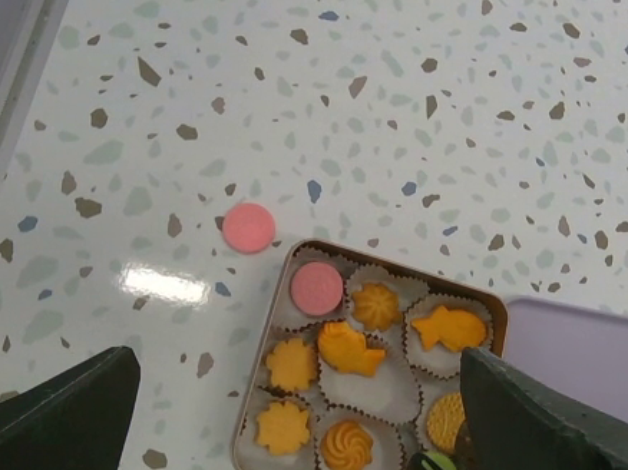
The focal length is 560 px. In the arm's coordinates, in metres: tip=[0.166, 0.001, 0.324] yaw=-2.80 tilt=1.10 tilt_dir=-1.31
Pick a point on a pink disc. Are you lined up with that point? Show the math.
Pink disc: pixel (316, 288)
Where the gripper would land, going straight down: (255, 388)
Gap right in the image ≈ 0.048 m
Gap up in the image ≈ 0.082 m
Image right, in the arm's axes = (cos(yaw), sin(yaw)) = (cos(-2.80), sin(-2.80)) = (-0.942, -0.335)
Image up, in the arm's axes = (-sin(yaw), cos(yaw)) = (0.335, -0.942)
Move = gap right × image right + gap up × image up = 0.048 × (-0.942, -0.335) + 0.082 × (0.335, -0.942) = (-0.018, -0.093) m
Goal = tip + move = (0.166, 0.001) + (-0.018, -0.093) = (0.148, -0.092) m
Distance to move = √((-0.018)² + (-0.093)²) = 0.095 m
Lined up (within 0.02 m)? 0.095 ≥ 0.02, so no
